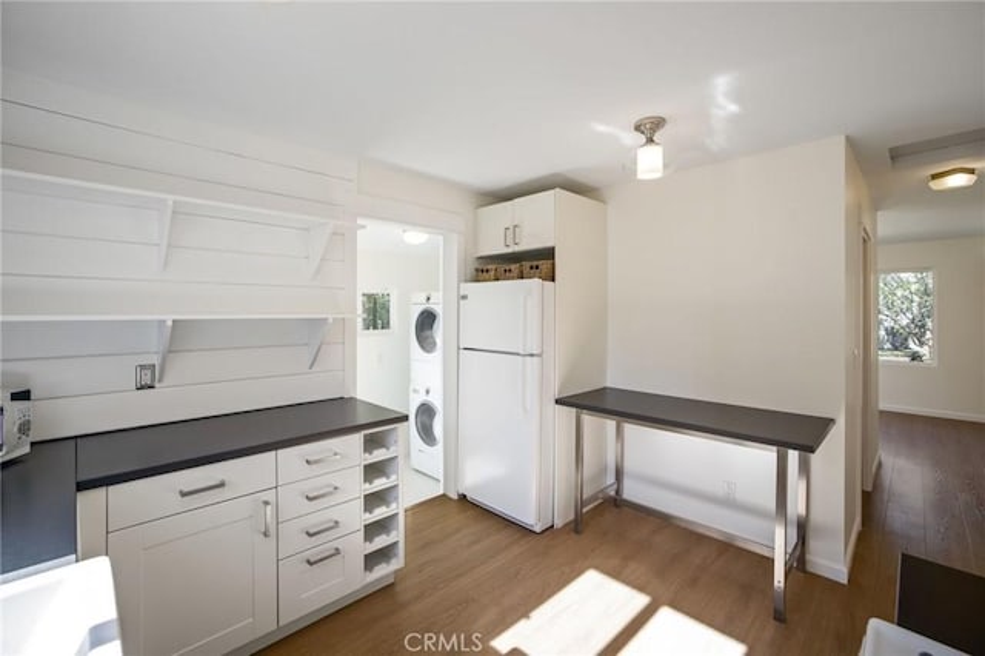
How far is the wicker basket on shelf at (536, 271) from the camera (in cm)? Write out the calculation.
Edges: (522, 270), (554, 270)
Real size ≈ 21.8 cm
Size in the image = 554 − 522 = 32 px
Focal length ≈ 420 px
Distance from the camera = focal length × real size ÷ size in the image = 420 × 21.8 ÷ 32 = 286.1 cm
